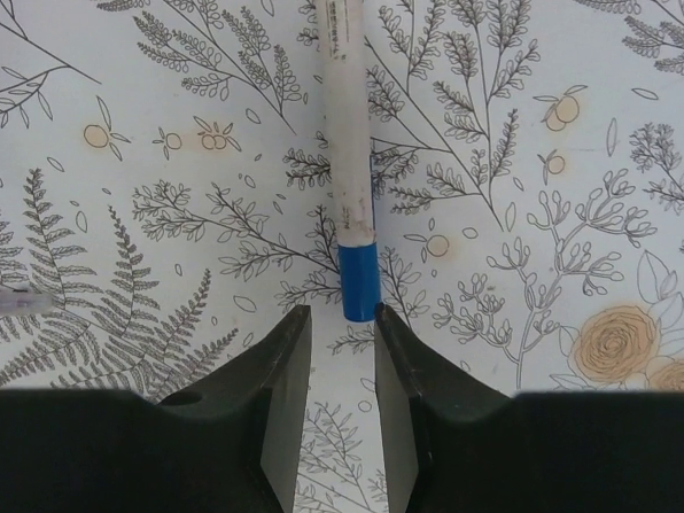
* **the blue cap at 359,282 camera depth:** 17.1 cm
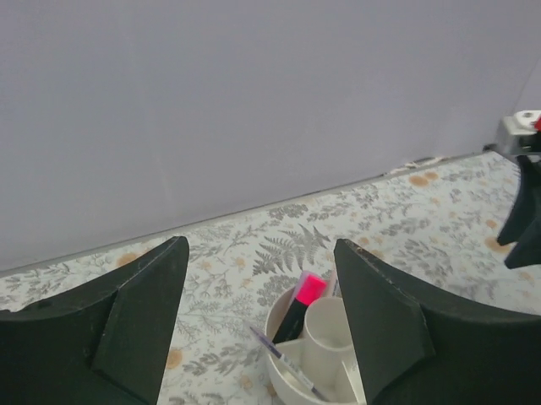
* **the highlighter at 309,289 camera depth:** 38.3 cm
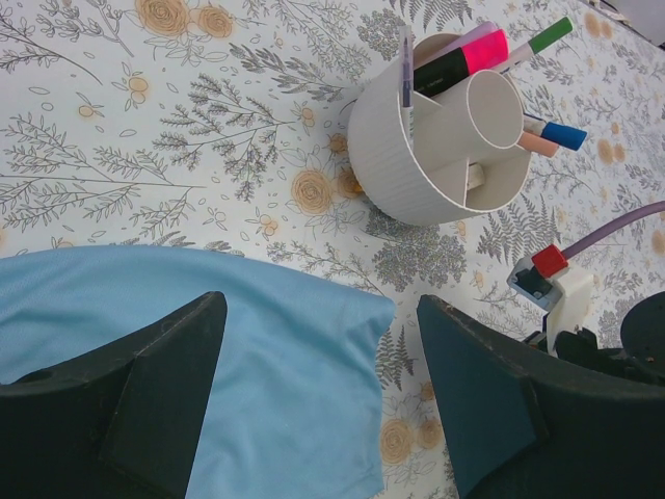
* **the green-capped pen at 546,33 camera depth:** 32.1 cm
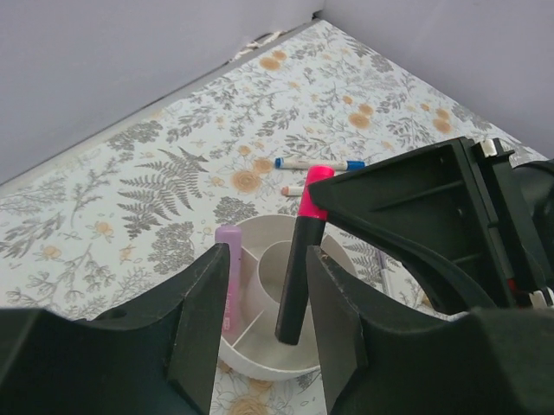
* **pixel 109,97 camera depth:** 47.5 cm
